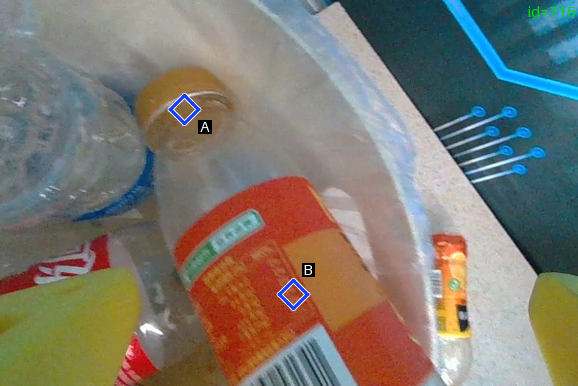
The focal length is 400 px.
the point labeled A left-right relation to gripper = Left.
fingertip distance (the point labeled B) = 2.5 cm.
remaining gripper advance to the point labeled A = 8.8 cm.
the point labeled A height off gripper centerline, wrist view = Up: 0.9 cm.
